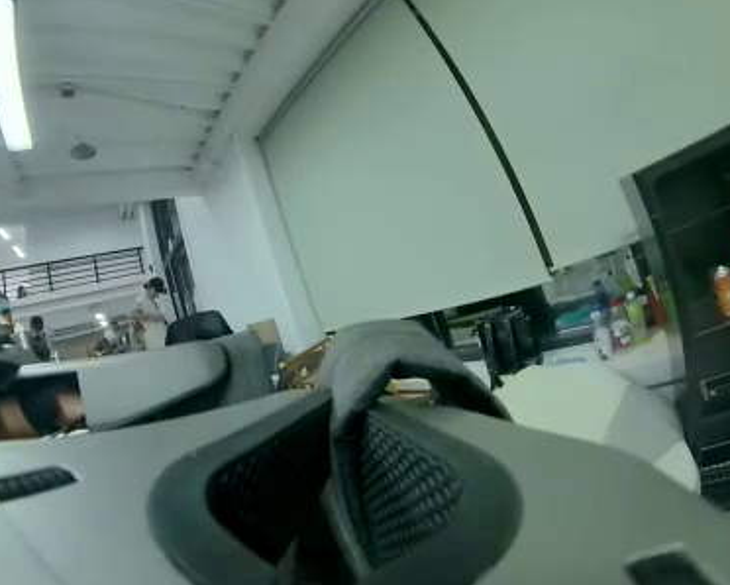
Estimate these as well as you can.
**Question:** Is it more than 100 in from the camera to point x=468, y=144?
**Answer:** No.

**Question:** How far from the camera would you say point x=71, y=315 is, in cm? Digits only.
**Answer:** 473

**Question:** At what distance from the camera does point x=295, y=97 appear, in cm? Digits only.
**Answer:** 189

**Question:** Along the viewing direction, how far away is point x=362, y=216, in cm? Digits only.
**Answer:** 181

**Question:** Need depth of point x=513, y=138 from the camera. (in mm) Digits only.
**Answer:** 1116

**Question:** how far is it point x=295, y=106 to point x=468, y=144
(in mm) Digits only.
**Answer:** 1413

